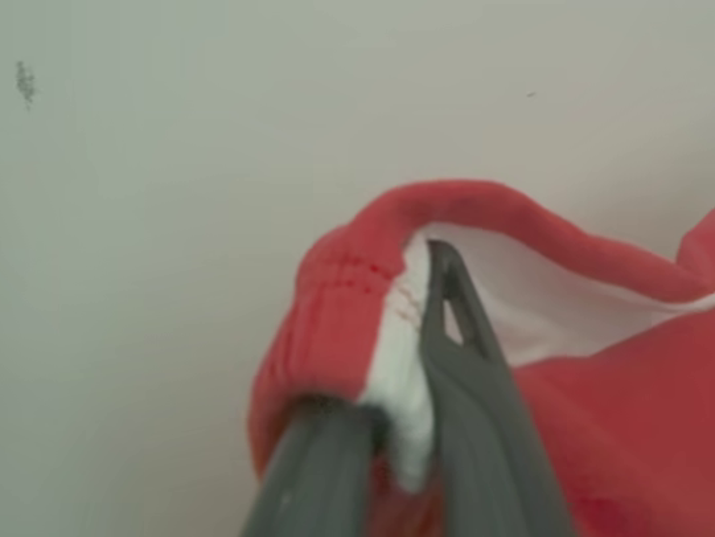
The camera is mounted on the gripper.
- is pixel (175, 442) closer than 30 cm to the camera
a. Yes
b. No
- a. Yes
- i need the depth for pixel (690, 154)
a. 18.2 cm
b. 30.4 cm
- b. 30.4 cm
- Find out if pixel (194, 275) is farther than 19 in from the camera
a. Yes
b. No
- b. No
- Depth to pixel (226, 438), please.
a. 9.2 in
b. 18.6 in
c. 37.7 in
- a. 9.2 in
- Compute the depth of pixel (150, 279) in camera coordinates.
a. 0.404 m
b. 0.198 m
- b. 0.198 m
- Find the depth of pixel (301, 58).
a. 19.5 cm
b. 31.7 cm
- a. 19.5 cm
